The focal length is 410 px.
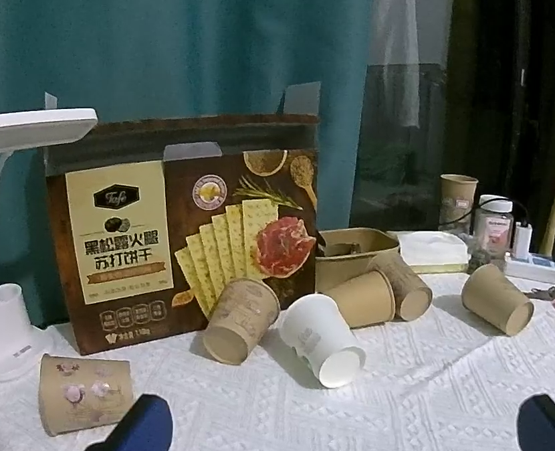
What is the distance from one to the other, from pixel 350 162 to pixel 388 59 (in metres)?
1.01

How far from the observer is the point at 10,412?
330 millimetres

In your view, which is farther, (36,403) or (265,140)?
(265,140)

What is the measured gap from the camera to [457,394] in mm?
360

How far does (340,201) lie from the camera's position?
0.68 meters

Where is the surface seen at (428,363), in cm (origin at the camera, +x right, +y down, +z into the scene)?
(16.7, 15.3, 41.6)

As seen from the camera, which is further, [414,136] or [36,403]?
[414,136]

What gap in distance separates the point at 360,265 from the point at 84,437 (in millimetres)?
433

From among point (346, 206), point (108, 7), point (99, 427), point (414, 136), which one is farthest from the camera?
point (414, 136)

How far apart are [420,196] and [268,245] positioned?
1.05 metres

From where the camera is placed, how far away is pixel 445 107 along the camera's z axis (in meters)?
1.30

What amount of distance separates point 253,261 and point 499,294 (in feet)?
1.04

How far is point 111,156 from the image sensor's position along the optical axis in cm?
41.1

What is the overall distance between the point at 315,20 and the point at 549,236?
2.826ft

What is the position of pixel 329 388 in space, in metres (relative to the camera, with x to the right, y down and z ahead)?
(0.050, 0.163, 0.388)

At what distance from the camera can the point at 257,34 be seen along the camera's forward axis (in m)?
0.56

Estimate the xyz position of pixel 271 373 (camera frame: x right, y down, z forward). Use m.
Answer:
(-0.009, 0.156, 0.418)

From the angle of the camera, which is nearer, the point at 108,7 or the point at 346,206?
the point at 108,7

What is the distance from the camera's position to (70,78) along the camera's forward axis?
0.46m

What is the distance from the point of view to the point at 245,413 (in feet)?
1.17

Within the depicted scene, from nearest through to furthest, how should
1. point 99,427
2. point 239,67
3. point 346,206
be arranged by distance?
point 99,427, point 239,67, point 346,206

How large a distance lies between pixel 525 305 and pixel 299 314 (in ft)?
0.95

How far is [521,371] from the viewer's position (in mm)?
381
